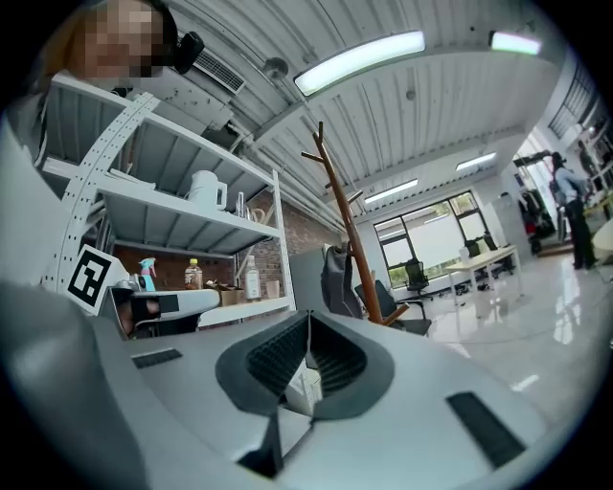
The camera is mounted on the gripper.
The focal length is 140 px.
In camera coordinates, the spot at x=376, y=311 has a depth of 0.35 metres.
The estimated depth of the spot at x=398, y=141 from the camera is 1.87 metres.
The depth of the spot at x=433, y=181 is 3.01 metres.
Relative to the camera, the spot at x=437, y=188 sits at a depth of 3.29 metres.
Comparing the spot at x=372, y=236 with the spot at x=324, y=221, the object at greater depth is the spot at x=372, y=236.
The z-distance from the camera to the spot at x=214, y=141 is 1.23 metres.
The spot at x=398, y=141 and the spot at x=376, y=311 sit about 2.73 metres from each other.
